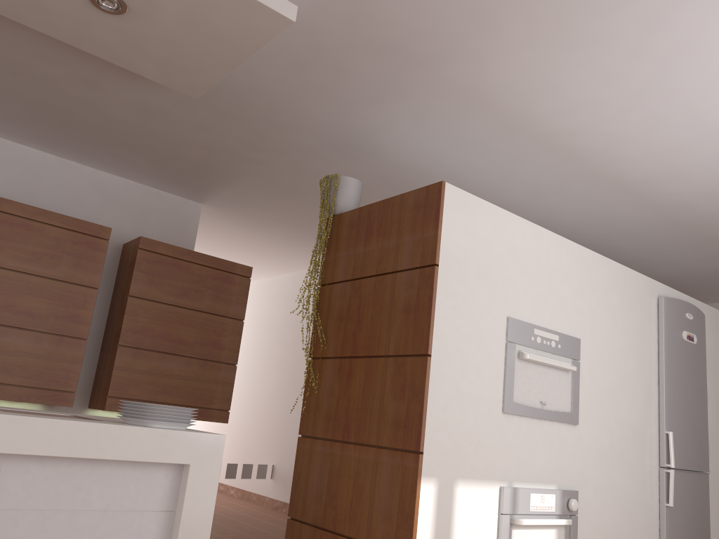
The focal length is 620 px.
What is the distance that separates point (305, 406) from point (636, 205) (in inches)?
101

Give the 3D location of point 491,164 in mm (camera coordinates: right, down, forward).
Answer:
(801, -635, 3768)

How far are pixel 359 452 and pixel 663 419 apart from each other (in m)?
2.08

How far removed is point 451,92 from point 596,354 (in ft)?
5.39

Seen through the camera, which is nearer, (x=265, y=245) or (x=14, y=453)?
(x=14, y=453)

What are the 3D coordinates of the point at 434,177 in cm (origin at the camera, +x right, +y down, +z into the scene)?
(49, -60, 405)

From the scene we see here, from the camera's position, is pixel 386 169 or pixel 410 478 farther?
pixel 386 169

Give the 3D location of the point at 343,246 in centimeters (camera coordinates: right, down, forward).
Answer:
(-8, -12, 333)

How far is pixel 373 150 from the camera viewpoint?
12.3ft

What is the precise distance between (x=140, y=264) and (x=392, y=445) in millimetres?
2476

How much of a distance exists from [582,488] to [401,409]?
1.23 metres

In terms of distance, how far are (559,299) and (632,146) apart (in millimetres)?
921

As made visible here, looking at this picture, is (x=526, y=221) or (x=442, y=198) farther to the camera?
(x=526, y=221)

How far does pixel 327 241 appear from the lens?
3.39 m

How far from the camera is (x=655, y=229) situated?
4519 millimetres

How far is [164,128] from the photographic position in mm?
3782

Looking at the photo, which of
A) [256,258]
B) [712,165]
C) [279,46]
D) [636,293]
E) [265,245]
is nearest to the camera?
[279,46]

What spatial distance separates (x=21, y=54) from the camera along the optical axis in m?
3.14

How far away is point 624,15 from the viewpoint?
2373 millimetres

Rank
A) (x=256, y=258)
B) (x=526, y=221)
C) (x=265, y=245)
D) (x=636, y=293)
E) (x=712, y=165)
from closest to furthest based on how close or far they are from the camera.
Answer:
(x=526, y=221) < (x=712, y=165) < (x=636, y=293) < (x=265, y=245) < (x=256, y=258)

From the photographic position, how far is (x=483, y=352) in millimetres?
2864

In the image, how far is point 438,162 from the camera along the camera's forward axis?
3.82 m

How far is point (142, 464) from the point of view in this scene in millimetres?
1910
